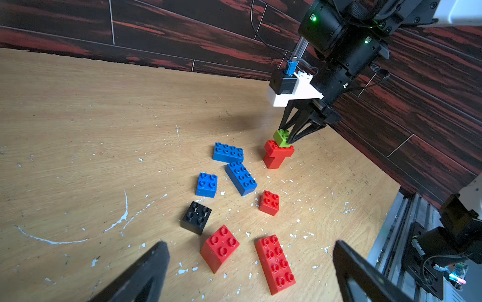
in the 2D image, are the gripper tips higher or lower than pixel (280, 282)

In the 2D image, the gripper tips appear higher than pixel (280, 282).

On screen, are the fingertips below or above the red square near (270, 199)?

The fingertips appear below the red square near (270, 199) in the frame.

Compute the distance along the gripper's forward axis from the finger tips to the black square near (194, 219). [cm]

Estimated 10.5 cm.

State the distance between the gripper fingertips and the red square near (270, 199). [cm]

Something like 21.9 cm.

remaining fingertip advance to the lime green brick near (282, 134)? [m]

0.263 m or so.

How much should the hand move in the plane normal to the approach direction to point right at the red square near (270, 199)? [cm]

The sideways and vertical offset from the gripper's axis to the red square near (270, 199) is 4.7 cm right and 12.3 cm down.

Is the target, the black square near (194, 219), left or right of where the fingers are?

Easy: left.

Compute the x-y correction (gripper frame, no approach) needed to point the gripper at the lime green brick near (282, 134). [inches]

Move 3.0 in right and 1.6 in down.

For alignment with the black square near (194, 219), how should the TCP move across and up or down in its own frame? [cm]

Move the gripper 6.8 cm left and 9.4 cm down.

